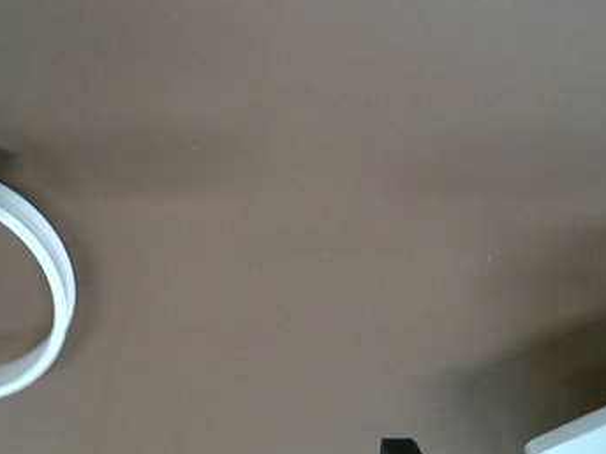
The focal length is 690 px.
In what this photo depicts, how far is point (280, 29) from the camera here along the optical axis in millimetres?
361

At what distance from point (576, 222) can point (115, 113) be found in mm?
282

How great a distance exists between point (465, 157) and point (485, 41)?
0.220 ft

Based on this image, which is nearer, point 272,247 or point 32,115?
point 32,115

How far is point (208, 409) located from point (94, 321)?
0.342 feet

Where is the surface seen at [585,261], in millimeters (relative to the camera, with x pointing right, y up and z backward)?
(174, -21, -445)

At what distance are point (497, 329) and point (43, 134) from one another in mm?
312

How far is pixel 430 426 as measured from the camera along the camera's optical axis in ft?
1.64

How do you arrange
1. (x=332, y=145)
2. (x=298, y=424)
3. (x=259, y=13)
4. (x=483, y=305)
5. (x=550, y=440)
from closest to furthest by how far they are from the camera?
(x=259, y=13), (x=332, y=145), (x=550, y=440), (x=483, y=305), (x=298, y=424)

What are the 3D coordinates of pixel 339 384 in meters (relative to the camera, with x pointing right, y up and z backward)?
(0.023, -0.107, -0.476)

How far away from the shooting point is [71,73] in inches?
14.20

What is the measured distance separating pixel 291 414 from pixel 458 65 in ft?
0.85

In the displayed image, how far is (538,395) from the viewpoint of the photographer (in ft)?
1.62

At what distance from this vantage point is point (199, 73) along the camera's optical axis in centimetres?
36.8

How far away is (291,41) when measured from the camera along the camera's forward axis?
365 millimetres

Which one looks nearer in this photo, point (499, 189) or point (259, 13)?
point (259, 13)

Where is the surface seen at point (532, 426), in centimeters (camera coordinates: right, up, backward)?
(16.0, -14.0, -50.6)

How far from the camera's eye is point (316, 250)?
0.42 m

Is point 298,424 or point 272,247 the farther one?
point 298,424

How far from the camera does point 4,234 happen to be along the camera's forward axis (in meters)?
0.40

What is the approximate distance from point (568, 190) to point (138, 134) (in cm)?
25.4

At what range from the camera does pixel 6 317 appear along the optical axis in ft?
1.41

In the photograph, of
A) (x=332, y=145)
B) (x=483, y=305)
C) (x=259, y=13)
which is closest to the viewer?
(x=259, y=13)
